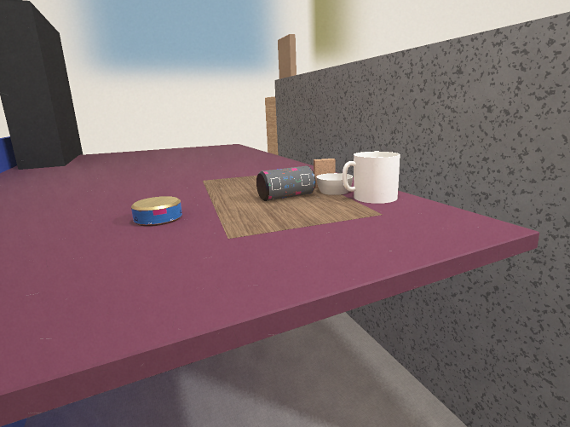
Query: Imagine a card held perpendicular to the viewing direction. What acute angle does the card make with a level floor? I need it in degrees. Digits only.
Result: 73
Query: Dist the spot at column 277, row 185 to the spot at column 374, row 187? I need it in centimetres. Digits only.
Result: 20
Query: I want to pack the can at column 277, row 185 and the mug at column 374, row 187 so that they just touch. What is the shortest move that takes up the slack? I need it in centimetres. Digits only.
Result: 7
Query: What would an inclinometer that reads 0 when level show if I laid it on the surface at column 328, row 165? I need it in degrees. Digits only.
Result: 90
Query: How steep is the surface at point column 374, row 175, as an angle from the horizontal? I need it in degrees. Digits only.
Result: 89
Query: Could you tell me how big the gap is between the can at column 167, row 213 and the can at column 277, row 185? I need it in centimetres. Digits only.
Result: 17
